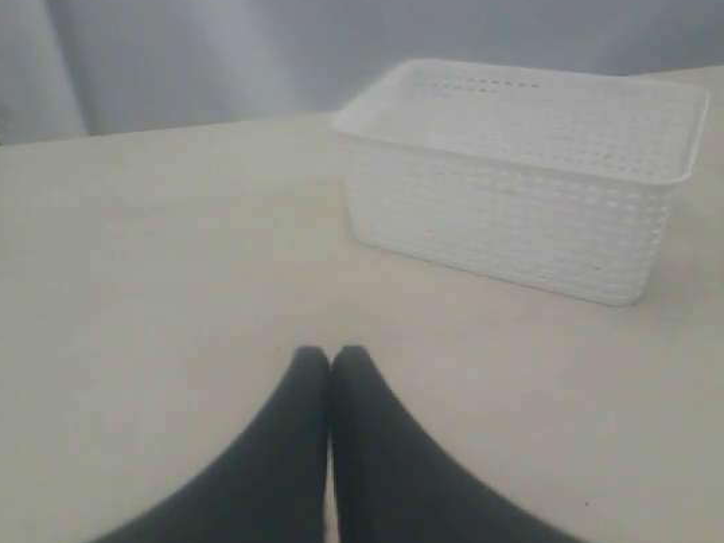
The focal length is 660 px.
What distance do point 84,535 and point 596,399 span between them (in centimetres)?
22.9

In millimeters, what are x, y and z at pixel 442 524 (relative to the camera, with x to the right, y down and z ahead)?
(7, 23, 62)

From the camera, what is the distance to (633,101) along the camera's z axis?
436mm

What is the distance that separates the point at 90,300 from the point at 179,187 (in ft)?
0.441

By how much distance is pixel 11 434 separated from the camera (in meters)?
0.312

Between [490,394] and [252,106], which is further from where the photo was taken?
[252,106]

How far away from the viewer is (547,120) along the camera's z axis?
47.0 cm

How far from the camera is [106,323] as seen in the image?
37.3 cm

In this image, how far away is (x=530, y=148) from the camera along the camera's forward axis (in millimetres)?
489

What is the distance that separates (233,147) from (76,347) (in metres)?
0.244

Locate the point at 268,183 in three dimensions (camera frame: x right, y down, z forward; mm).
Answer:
(-71, -67, 495)

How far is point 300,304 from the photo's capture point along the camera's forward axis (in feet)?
1.244

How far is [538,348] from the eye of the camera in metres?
0.345

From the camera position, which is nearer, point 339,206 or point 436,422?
point 436,422

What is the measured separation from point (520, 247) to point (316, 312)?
4.80 inches

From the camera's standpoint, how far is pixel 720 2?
0.785 m

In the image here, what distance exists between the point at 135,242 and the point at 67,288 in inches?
2.16

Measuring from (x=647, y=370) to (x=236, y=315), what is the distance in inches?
8.42

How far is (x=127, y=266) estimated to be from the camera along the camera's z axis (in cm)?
41.6

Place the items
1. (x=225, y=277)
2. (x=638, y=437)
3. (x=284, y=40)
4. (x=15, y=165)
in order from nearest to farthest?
(x=638, y=437), (x=225, y=277), (x=15, y=165), (x=284, y=40)

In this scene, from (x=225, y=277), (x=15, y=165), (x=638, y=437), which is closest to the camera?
(x=638, y=437)

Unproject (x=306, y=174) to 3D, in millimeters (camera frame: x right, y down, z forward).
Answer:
(-43, -75, 504)

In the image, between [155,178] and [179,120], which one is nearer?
[155,178]
